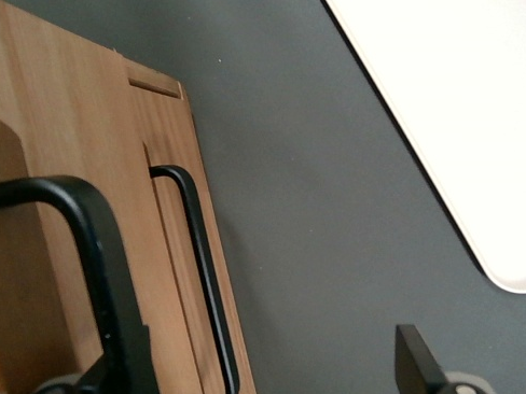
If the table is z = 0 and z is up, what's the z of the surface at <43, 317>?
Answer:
Roughly 0.259 m
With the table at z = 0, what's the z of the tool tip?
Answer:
Roughly 0.234 m
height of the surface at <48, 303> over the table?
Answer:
Roughly 0.255 m
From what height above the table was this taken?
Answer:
Roughly 0.379 m
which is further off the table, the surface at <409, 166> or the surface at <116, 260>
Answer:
The surface at <116, 260>
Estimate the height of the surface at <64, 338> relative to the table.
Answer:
Roughly 0.253 m
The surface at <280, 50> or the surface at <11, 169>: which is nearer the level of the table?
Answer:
The surface at <280, 50>
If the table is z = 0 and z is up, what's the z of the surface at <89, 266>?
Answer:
Roughly 0.271 m
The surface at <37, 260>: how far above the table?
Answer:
Roughly 0.254 m
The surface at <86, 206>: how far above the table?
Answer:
Roughly 0.267 m
